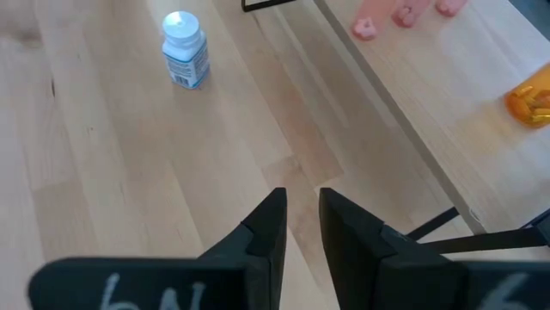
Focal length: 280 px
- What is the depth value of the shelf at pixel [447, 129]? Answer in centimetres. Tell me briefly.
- It's roughly 21.4 cm from the lens.
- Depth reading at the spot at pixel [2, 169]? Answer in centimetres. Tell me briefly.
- It's 29.6 cm away.
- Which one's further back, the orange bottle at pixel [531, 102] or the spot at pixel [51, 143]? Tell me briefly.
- The spot at pixel [51, 143] is the more distant one.
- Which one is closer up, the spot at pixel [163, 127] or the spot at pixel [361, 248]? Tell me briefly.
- The spot at pixel [361, 248], it seems.
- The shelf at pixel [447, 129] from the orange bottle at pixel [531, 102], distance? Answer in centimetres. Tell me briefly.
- Roughly 7.6 cm in a straight line.
